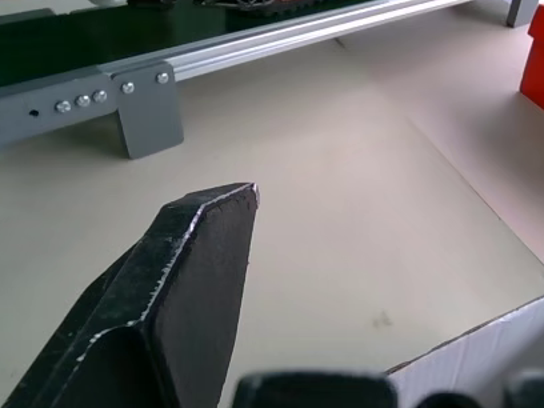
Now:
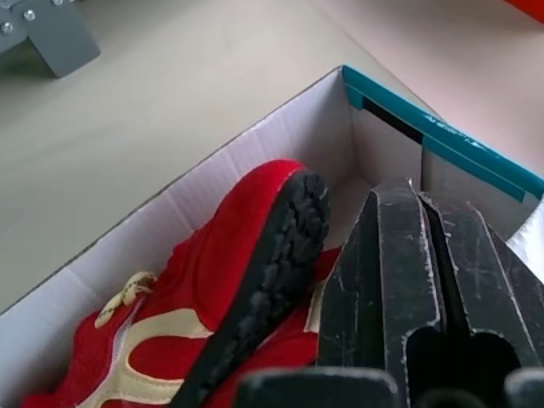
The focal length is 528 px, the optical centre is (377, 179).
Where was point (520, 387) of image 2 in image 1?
on the gripper
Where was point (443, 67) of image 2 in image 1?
out of view
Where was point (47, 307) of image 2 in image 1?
out of view
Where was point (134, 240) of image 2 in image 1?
out of view
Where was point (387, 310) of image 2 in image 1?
on the gripper
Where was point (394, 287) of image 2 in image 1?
on the gripper
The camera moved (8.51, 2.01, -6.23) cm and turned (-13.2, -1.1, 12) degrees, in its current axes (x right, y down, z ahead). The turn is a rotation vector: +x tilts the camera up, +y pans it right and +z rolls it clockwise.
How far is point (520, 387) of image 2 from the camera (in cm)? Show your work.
In image 1: it moves with the camera, so can't triangulate
Depth ≈ 5.8 cm
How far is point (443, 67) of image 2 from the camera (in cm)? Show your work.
In image 1: out of view, so can't triangulate
Depth ≈ 41.0 cm
